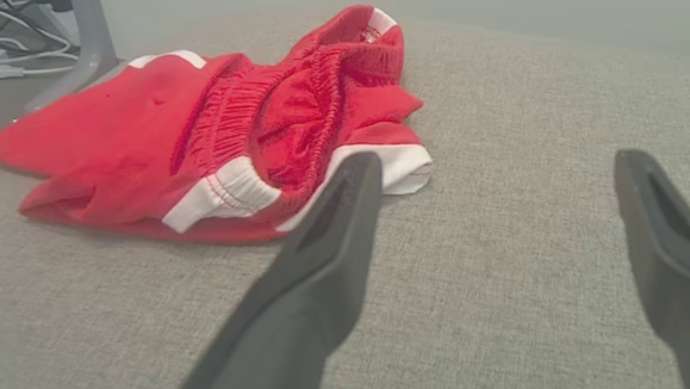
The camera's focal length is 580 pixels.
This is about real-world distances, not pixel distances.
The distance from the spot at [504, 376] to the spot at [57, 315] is 0.154 metres.
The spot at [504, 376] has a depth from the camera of 0.189 metres.
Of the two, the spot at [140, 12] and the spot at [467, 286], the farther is the spot at [140, 12].
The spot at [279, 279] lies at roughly 0.079 metres from the camera.
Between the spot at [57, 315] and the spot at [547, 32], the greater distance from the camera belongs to the spot at [547, 32].
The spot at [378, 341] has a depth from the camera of 0.205 metres.
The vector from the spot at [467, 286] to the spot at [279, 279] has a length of 0.148 metres.
